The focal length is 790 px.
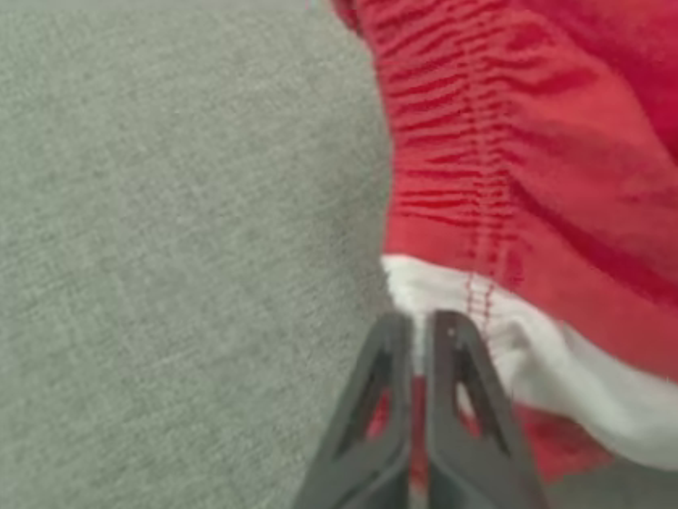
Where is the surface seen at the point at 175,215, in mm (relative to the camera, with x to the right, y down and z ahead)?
(-37, -8, 184)

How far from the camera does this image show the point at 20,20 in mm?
254

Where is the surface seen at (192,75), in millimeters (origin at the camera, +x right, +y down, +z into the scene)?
(-39, -48, 221)

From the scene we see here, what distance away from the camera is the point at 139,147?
20.2 cm

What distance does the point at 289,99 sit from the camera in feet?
0.685

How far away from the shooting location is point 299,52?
224 millimetres

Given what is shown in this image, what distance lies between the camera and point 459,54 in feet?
0.374

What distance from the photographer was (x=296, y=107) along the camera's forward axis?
0.207 m

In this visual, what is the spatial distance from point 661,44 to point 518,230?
0.035m

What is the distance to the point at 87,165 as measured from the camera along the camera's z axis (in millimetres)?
199

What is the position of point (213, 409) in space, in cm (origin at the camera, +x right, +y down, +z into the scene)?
(-2.4, 3.0, 15.0)

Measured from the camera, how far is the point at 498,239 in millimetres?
112

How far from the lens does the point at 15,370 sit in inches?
6.31
